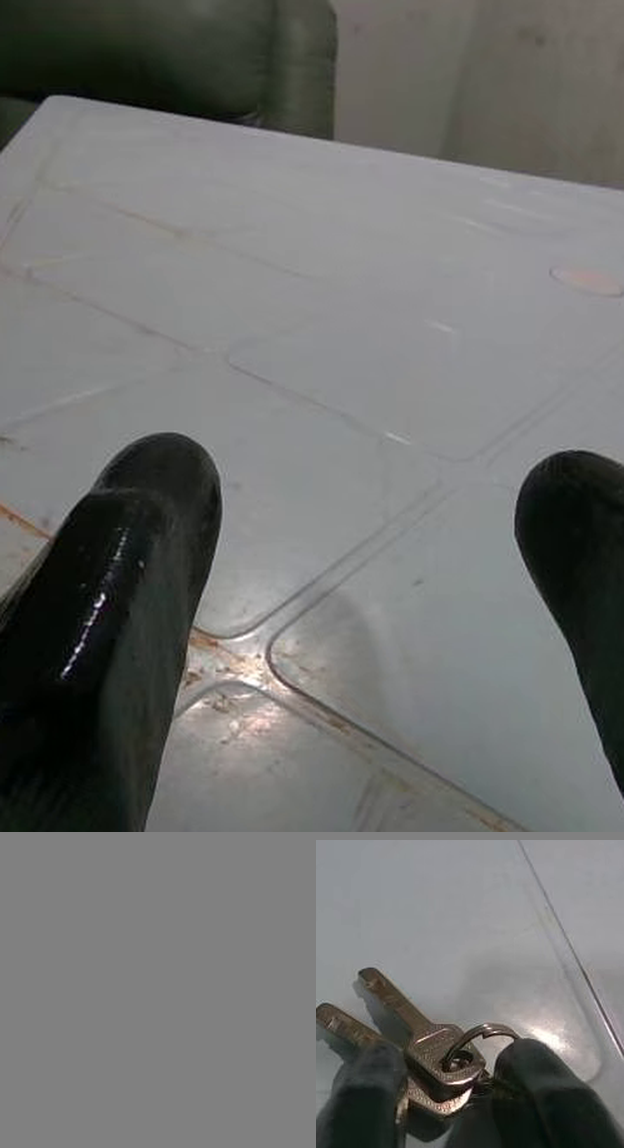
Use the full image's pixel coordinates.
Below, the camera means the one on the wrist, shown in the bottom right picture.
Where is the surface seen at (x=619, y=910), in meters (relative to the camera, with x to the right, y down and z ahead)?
(0.045, -0.025, 0.166)

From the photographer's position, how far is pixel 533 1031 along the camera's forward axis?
12.7 cm

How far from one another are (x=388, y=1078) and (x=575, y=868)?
11.3 centimetres

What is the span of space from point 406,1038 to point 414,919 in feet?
0.113

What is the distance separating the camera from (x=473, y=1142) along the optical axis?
113 mm

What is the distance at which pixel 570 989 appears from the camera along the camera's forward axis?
139 millimetres

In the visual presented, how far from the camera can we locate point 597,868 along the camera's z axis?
176 millimetres

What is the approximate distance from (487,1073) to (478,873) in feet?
0.218

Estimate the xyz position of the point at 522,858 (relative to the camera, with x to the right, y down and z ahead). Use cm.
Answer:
(1.6, -4.3, 16.9)

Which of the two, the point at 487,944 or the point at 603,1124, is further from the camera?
the point at 487,944

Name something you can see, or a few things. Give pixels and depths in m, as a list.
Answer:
- keys [410,1044]: 0.115 m

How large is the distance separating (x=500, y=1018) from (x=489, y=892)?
4.7 cm

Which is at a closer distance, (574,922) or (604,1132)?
(604,1132)

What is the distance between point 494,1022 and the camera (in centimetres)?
12.4

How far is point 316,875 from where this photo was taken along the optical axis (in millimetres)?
140

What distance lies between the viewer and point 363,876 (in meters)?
0.144

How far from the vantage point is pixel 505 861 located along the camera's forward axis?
16.6 cm
